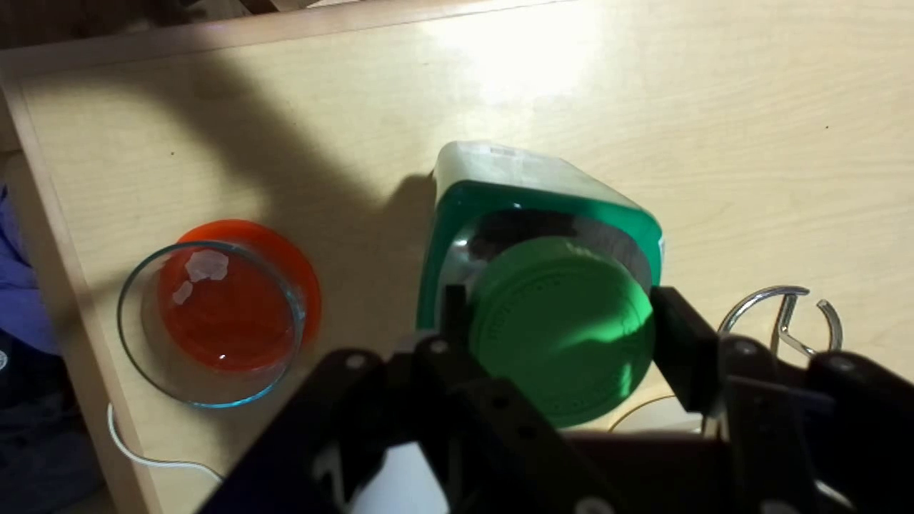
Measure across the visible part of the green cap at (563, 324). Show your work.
Real size ≈ 5.5 cm
Endpoints: (489, 265), (637, 384)
Size in pixels = √((637 - 489)² + (384 - 265)²) = 190 px
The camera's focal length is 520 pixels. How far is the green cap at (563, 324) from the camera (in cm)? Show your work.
Distance = focal length · real size / size in pixels = 520 · 5.5 / 190 = 15.1 cm
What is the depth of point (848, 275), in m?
0.551
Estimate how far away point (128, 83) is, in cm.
46.6
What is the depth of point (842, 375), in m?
0.111
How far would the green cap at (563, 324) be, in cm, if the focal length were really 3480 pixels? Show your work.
Distance = focal length · real size / size in pixels = 3480 · 5.5 / 190 = 100.7 cm
